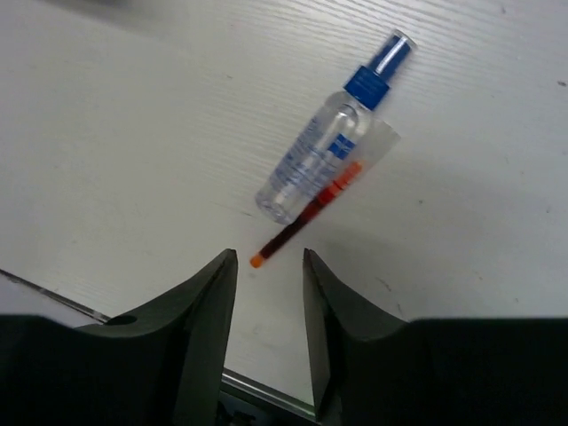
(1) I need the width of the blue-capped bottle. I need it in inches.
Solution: Roughly 1.2 inches.
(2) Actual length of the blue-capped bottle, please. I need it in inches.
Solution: About 5.3 inches.
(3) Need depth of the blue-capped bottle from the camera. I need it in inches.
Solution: Estimated at 8.1 inches.
